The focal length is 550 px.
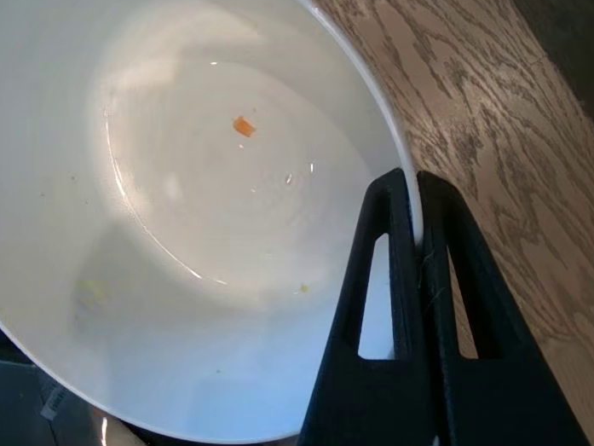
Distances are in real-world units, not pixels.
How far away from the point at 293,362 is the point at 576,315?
1.780 feet

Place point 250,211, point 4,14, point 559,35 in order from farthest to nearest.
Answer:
point 559,35 > point 250,211 > point 4,14

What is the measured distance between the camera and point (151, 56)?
0.165 m

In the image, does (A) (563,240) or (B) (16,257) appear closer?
(B) (16,257)

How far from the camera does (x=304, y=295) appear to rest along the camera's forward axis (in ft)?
0.612

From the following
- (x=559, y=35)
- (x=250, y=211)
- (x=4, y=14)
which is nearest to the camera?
(x=4, y=14)

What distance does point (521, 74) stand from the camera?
0.575m

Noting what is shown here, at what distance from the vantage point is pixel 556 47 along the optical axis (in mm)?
565

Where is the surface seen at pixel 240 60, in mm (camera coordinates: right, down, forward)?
(-16, -46, 159)

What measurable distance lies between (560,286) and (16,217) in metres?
0.584

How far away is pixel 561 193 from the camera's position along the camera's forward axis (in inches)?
23.12

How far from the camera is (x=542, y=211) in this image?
0.594 metres

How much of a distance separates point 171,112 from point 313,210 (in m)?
0.054

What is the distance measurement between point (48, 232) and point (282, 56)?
91 mm

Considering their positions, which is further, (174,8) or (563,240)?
(563,240)

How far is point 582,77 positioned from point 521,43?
7.7 centimetres

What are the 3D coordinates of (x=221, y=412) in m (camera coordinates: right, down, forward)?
(-0.023, 0.058, 0.173)

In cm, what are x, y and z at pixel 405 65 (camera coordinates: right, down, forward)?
(11.9, -17.4, 59.2)

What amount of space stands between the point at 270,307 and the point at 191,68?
82mm

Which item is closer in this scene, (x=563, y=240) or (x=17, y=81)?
(x=17, y=81)

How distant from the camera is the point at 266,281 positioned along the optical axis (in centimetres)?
19.2

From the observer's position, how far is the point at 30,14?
0.469 ft

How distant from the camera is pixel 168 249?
198mm
